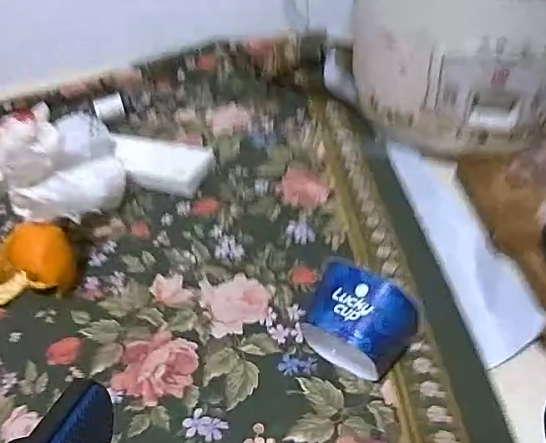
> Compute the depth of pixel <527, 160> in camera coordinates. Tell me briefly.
It's 419 mm away.
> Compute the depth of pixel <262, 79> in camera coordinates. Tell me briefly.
It's 610 mm away.
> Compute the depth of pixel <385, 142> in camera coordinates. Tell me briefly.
It's 507 mm away.
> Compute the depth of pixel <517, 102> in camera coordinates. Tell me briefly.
It's 400 mm away.
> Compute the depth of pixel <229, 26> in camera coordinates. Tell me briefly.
It's 608 mm away.
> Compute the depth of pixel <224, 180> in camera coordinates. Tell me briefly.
It's 485 mm away.
